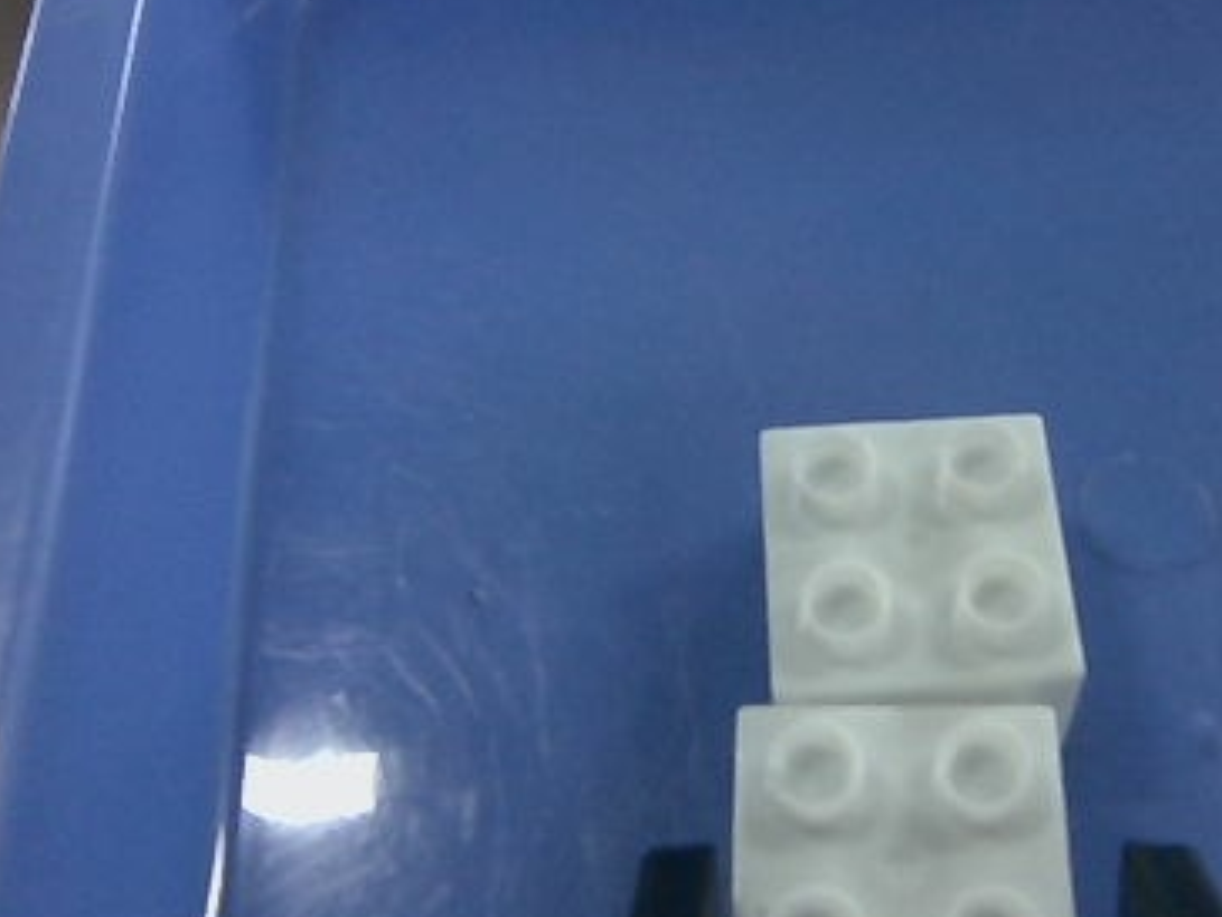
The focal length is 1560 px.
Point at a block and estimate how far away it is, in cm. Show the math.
Pixel: (904, 854)
Edges: (733, 895), (1072, 895)
Size in the image = 1072 - 733 = 339 px
Physical size ~ 3.1 cm
Depth = focal length * physical size / size in the image = 1560 * 3.1 / 339 = 14.3 cm
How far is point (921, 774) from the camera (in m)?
0.150
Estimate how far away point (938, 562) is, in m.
0.165
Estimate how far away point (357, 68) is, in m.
0.238
